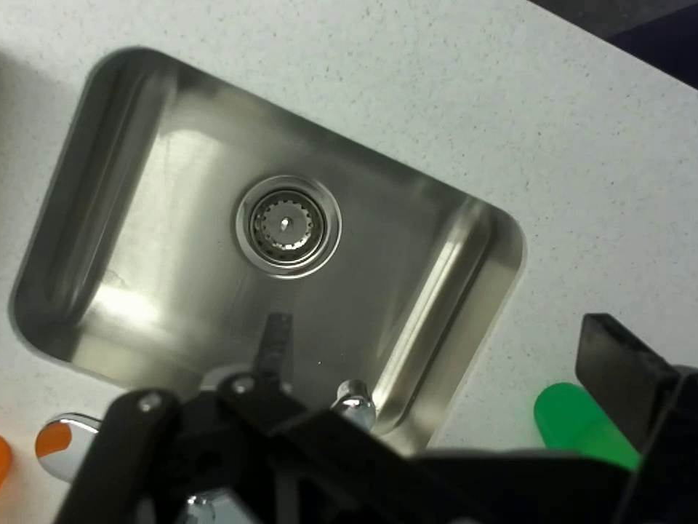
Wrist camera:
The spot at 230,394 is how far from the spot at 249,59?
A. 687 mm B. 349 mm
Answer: B.
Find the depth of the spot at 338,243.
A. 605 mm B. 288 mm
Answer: A.
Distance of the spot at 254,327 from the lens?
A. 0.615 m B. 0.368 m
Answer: A.
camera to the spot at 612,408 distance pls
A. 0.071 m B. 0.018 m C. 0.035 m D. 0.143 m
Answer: D.
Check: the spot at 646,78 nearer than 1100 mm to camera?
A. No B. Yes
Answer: B.
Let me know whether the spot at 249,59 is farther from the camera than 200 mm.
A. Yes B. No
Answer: A.
